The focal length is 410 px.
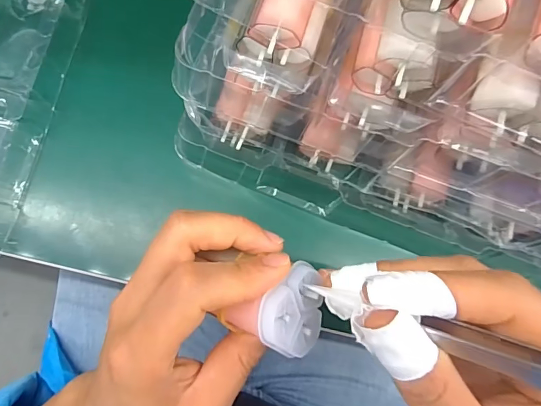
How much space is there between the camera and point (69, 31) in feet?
0.82

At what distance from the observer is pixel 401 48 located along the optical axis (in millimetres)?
174

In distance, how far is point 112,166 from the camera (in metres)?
0.25

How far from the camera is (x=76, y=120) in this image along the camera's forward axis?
24.6 cm

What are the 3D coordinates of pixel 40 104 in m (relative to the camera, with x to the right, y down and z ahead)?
(-0.151, -0.064, 0.237)

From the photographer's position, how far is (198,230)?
172 millimetres

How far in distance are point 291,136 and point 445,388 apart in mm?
137

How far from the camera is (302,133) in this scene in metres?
0.24

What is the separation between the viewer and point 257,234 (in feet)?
0.60

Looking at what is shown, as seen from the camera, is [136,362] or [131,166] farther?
[131,166]

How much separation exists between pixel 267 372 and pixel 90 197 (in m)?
0.27

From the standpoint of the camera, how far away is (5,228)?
222 millimetres

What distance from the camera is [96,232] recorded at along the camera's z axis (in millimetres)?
235

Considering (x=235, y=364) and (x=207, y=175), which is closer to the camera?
(x=235, y=364)

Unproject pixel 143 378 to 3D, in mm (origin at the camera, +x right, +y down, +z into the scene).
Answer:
(-49, 65, 157)

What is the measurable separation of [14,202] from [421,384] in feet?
0.72

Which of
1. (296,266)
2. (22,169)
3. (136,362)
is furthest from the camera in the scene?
(22,169)

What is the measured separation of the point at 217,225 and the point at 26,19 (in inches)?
8.48

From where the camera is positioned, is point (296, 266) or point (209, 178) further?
point (209, 178)

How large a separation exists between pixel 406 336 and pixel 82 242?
0.583 feet

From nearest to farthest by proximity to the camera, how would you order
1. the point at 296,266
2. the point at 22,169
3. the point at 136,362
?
the point at 136,362 → the point at 296,266 → the point at 22,169

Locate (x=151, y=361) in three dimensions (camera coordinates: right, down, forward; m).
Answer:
(-0.045, 0.058, 0.154)

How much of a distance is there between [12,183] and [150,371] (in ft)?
0.49
